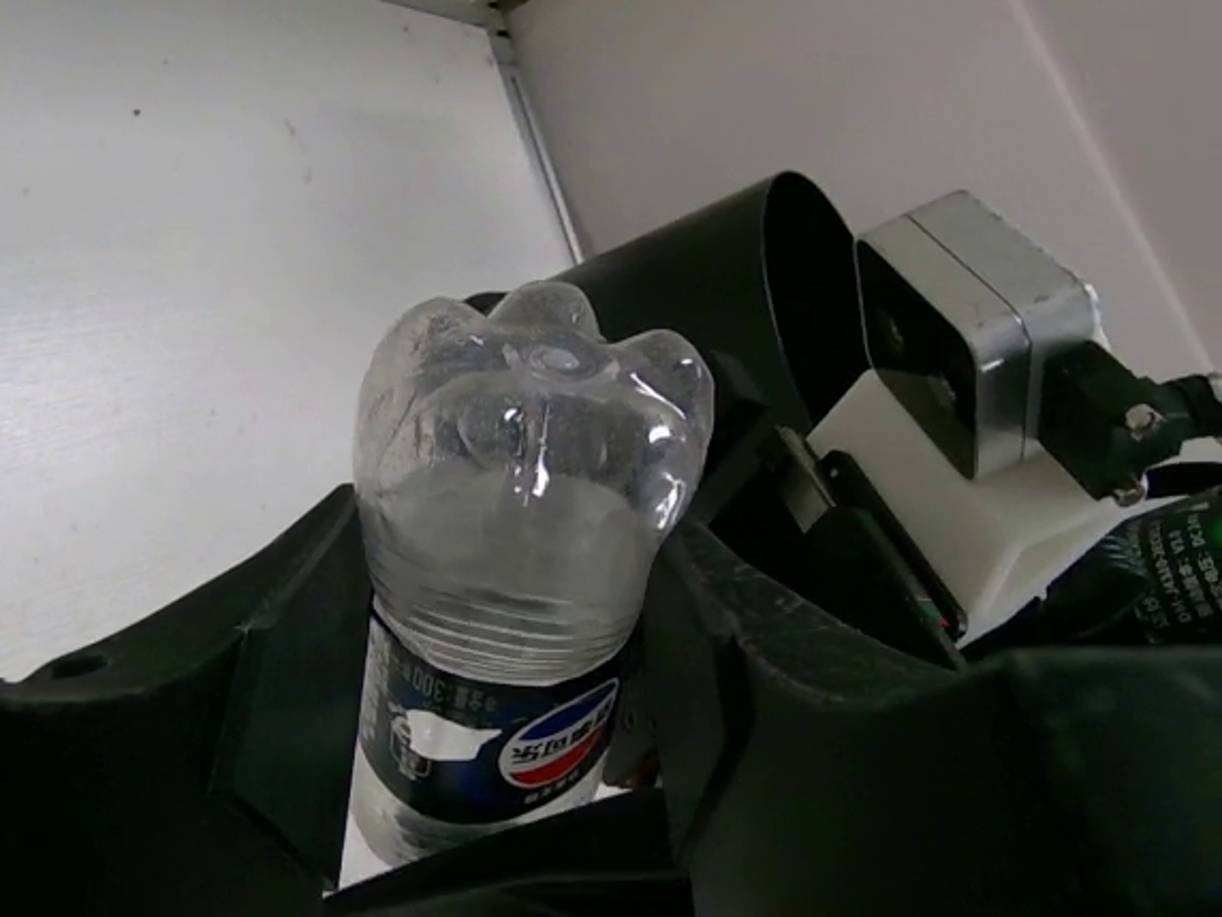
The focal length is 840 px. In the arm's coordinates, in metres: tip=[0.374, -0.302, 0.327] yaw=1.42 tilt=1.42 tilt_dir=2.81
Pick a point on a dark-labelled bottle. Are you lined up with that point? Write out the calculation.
Dark-labelled bottle: at (528, 469)
Where the gripper would land if it went straight down: (511, 507)
Offset right in the picture ≈ -0.013 m (measured in the arm's xy plane; from this camera angle, the point appears right of the landing spot)
Offset up in the picture ≈ -0.002 m
Picture right, in the arm's axes = (cos(yaw), sin(yaw)) = (cos(1.42), sin(1.42)) = (0.150, 0.989)
Picture up, in the arm's axes = (-sin(yaw), cos(yaw)) = (-0.989, 0.150)
Move = offset right * picture right + offset up * picture up = -0.013 * (0.150, 0.989) + (-0.002) * (-0.989, 0.150) = (0.000, -0.013) m
New position = tip + move = (0.374, -0.302) + (0.000, -0.013) = (0.374, -0.315) m
Length of the move = sqrt(0.000^2 + (-0.013)^2) = 0.013 m
Lined up (within 0.02 m)? 0.013 < 0.02, so yes
